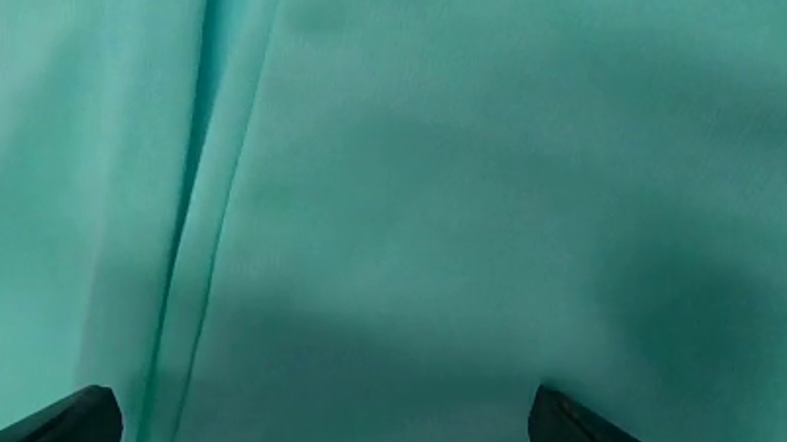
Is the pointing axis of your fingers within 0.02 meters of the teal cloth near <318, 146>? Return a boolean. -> False
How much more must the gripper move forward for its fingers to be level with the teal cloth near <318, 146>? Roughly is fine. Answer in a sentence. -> In the gripper's forward direction, the gap from the tips to the teal cloth near <318, 146> measures 0.03 meters.
